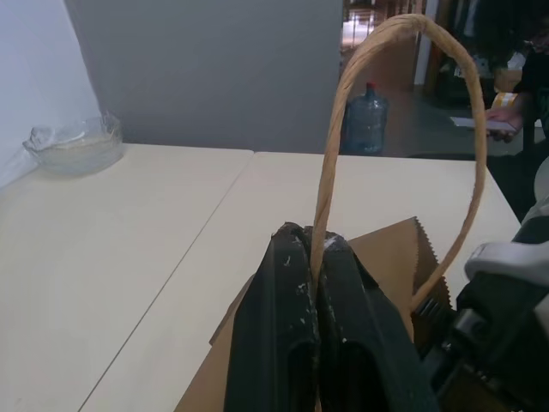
In camera coordinates, the spot at pixel (216,188) has a depth of 20.8 inches.
Between the spot at pixel (144,314) and the spot at pixel (244,190), the lens is nearest to the spot at pixel (144,314).
The spot at pixel (300,265) is at a depth of 2.8 inches.
Measured point to point, the spot at pixel (216,188) and the spot at pixel (300,265) are 18.4 inches apart.
Seen from the camera, the spot at pixel (191,351) lies at a depth of 11.4 inches.
Comparing the spot at pixel (140,325) with the spot at pixel (182,246), the object at greater depth is the spot at pixel (182,246).
The spot at pixel (144,314) and the spot at pixel (244,190) sit about 9.7 inches from each other.
A string stretched from the spot at pixel (191,351) to the spot at pixel (182,246) would measure 5.9 inches.
